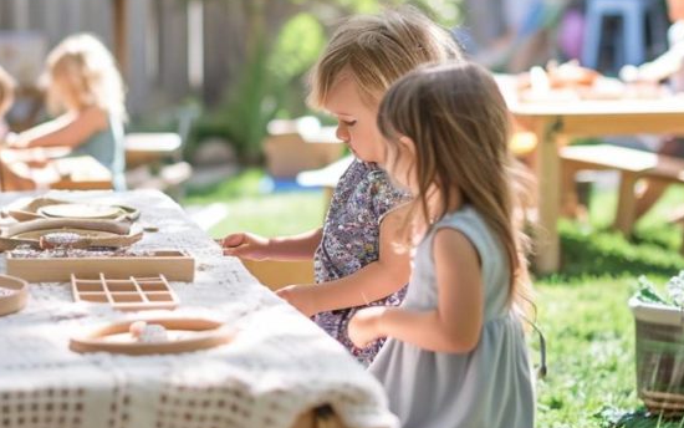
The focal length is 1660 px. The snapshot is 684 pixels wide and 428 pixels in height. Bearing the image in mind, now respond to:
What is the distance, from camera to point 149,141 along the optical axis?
29.4 ft

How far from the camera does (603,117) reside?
777cm

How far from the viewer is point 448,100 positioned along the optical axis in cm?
320

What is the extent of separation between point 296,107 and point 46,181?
18.9ft

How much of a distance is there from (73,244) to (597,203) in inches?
263

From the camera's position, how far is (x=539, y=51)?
44.3 ft

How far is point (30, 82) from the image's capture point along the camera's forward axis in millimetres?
11414

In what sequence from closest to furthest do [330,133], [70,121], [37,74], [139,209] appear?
[139,209], [70,121], [330,133], [37,74]

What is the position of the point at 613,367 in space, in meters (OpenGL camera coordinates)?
(0.97, -0.55, -5.99)

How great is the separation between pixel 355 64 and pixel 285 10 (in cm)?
940

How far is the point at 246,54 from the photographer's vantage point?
42.9 feet

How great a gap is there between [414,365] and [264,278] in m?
1.24

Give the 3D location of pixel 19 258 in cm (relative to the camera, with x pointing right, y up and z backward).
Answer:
(-66, -9, -342)

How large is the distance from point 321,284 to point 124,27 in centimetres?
698

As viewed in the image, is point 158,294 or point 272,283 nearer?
point 158,294

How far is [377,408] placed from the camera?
2700mm

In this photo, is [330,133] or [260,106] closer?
[330,133]

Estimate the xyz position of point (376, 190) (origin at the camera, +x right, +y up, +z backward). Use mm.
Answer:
(83, 56, -4062)

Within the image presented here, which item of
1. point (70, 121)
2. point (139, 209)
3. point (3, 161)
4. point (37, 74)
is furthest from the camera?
point (37, 74)

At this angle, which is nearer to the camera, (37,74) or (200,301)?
(200,301)

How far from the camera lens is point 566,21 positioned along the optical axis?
48.8 feet

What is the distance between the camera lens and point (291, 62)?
12023mm

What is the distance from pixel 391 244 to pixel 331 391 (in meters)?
1.18
